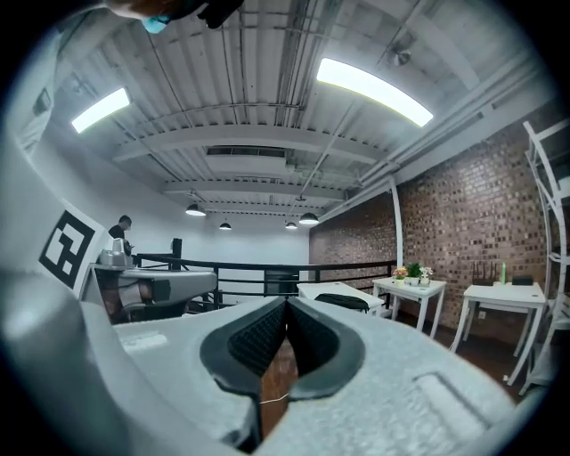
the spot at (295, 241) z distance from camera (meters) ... 5.77
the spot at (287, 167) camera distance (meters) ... 2.41
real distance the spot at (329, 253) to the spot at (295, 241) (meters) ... 1.56
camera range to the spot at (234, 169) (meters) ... 2.36
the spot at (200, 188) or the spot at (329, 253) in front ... spot at (200, 188)
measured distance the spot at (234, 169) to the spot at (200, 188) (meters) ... 1.68
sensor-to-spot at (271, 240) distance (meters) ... 5.61
